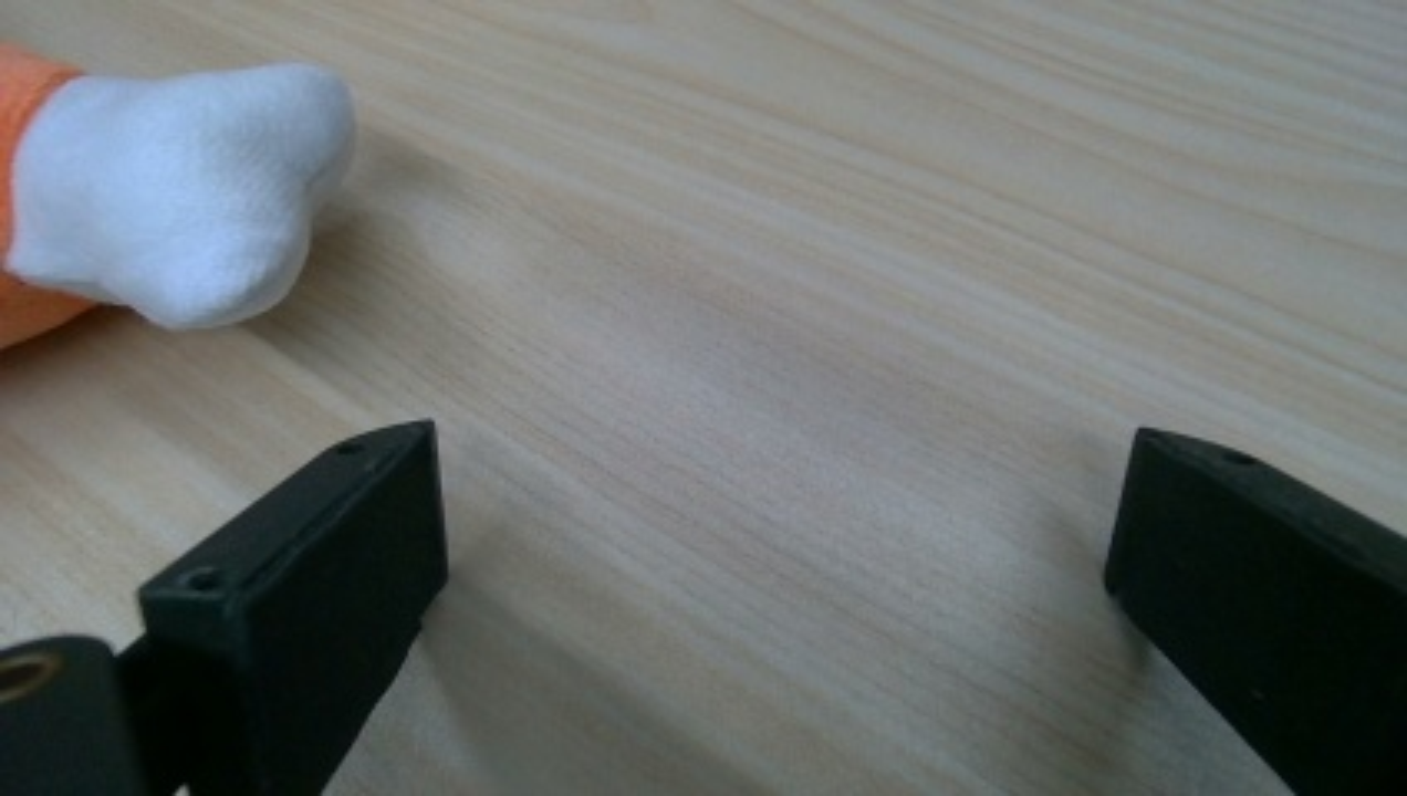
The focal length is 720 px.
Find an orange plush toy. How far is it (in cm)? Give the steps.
Location: (167, 174)
Edges: (177, 77), (177, 326)
Size in the image = 326 - 77 = 249 px
Real size ~ 3.5 cm
Distance = focal length * real size / size in the image = 720 * 3.5 / 249 = 10.1 cm
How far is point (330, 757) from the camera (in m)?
0.065
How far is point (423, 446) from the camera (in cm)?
7.8
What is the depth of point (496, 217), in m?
0.129
